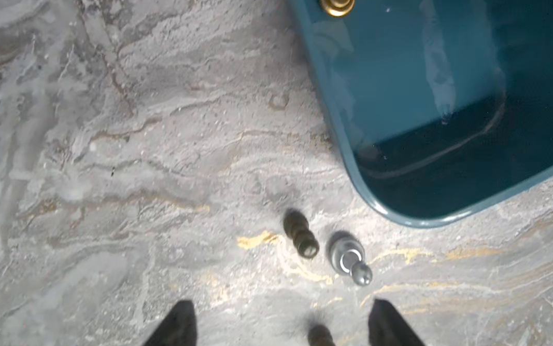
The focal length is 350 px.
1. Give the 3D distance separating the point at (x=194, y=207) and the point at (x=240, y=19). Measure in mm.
122 mm.
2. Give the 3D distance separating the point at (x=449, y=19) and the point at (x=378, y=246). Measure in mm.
163 mm.
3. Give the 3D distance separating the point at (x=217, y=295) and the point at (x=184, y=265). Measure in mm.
31 mm.
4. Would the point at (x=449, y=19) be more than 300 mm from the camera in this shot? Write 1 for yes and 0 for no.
0
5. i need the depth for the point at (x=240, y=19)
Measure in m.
0.223 m.
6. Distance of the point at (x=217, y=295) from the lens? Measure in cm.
25.1 cm.
